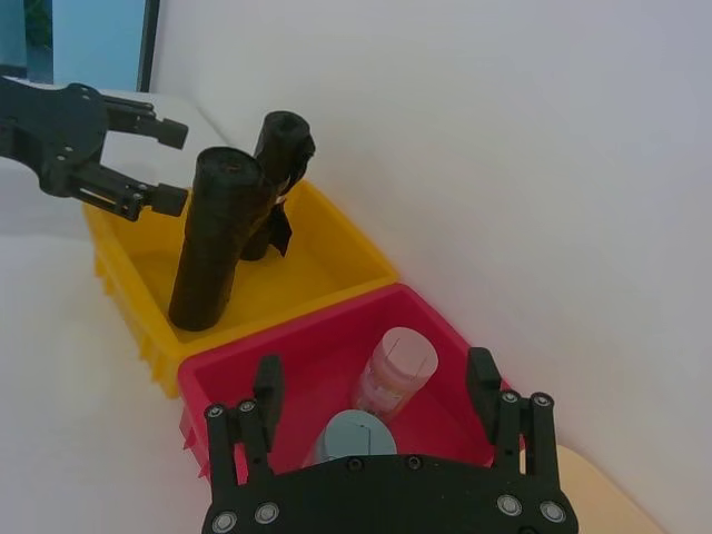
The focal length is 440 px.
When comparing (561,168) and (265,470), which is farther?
(561,168)

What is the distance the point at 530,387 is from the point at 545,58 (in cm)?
27.1

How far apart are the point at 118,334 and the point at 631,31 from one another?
1.428 ft

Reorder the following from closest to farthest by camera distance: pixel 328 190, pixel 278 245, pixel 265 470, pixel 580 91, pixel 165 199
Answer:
pixel 265 470 → pixel 165 199 → pixel 580 91 → pixel 278 245 → pixel 328 190

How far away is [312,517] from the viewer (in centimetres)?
9.9

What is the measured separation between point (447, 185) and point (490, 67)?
0.105 meters

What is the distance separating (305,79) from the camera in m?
0.518

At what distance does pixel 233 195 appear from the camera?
27.9cm

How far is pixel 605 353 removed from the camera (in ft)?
1.102

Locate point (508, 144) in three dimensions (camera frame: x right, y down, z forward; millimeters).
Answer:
(125, -102, 360)

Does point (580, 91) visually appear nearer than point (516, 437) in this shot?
No

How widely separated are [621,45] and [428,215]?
0.201 meters

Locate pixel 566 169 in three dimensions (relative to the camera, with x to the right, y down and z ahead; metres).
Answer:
(0.160, -0.075, 0.332)

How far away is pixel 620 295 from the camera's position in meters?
0.322

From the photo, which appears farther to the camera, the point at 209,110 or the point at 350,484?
the point at 209,110

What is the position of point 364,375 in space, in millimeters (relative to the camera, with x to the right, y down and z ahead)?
(5, 90, 365)

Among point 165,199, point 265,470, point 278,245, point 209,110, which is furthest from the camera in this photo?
point 209,110

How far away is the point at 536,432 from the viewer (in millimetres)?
137

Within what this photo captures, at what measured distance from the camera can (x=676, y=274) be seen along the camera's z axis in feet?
0.966

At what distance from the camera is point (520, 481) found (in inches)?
4.18

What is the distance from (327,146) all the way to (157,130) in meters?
0.239

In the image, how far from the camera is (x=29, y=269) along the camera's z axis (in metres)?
0.362

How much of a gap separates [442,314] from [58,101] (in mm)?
347
